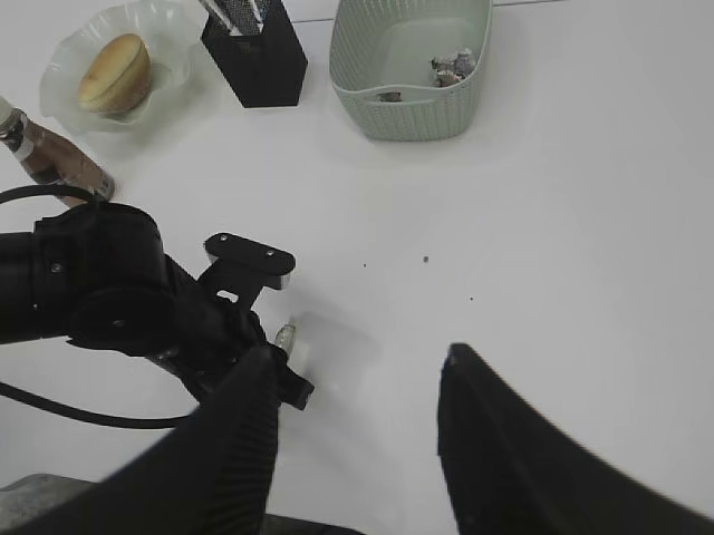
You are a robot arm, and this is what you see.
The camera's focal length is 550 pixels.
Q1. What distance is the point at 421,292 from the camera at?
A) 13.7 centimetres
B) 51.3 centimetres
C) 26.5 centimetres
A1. B) 51.3 centimetres

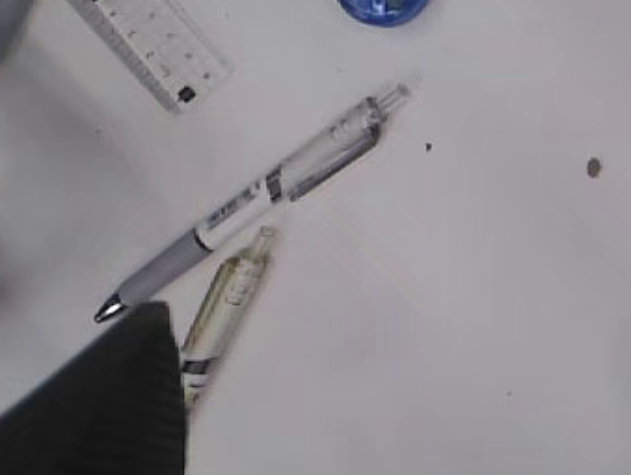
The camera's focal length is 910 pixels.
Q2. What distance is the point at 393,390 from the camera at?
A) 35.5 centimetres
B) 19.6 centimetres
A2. A) 35.5 centimetres

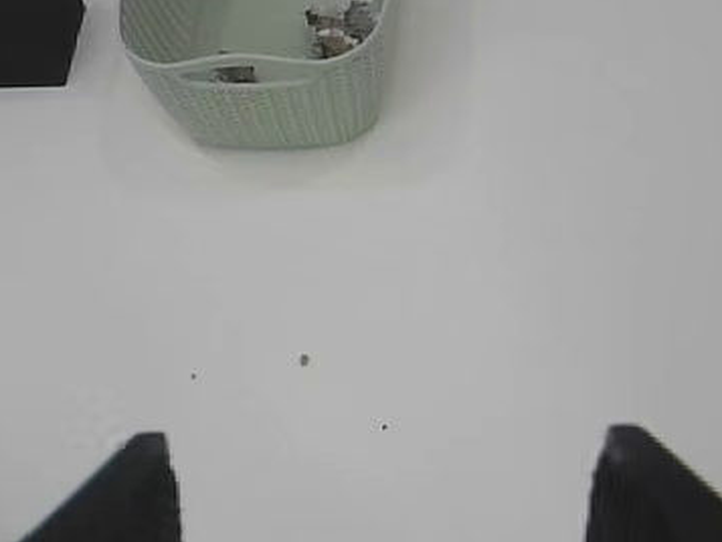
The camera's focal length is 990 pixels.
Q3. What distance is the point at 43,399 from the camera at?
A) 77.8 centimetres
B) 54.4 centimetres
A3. B) 54.4 centimetres

